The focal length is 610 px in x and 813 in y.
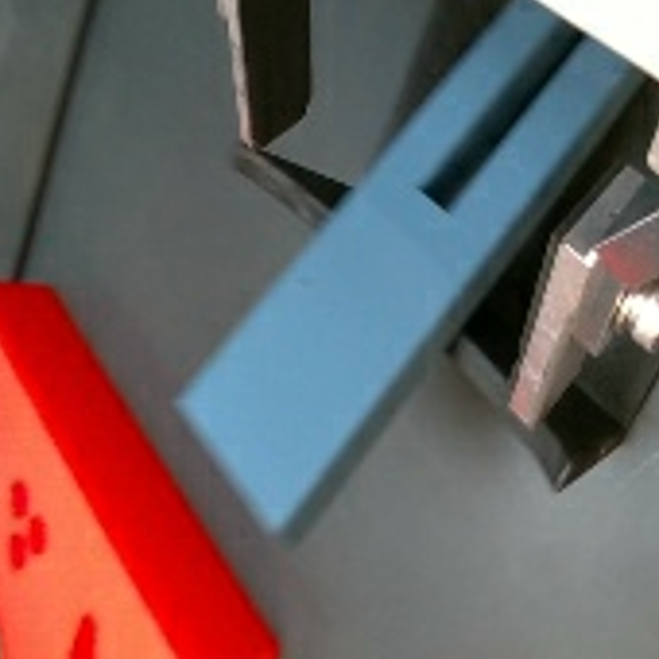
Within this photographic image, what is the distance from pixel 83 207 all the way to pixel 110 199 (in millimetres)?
26

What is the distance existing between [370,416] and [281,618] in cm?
15.4

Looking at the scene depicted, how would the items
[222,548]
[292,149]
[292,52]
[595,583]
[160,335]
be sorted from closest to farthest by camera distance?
1. [292,52]
2. [595,583]
3. [292,149]
4. [222,548]
5. [160,335]

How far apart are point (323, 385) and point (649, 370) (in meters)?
0.10

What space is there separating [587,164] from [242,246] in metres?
0.16

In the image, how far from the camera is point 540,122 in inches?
6.62

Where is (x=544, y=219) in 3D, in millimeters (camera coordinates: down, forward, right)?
(-28, 201, 72)

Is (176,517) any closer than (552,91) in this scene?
No

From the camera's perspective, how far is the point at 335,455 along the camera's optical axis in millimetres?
143

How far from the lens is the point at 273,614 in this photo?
276 millimetres

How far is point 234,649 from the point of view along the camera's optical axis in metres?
0.26

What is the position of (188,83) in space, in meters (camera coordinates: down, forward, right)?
(-0.094, 0.314, -0.072)

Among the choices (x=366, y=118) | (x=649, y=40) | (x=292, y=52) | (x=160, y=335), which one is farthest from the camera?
(x=160, y=335)

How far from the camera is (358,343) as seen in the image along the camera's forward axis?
153mm

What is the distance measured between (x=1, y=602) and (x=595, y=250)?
0.33 metres

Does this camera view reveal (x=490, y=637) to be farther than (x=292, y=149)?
No

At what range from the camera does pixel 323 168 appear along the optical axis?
0.865 ft

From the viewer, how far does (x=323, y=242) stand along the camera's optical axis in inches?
6.55

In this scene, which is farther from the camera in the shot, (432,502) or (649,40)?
(432,502)

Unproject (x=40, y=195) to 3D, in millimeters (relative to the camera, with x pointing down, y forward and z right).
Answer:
(-63, 389, -181)

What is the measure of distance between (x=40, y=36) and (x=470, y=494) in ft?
1.01

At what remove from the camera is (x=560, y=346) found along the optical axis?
0.12 meters

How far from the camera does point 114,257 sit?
346 millimetres
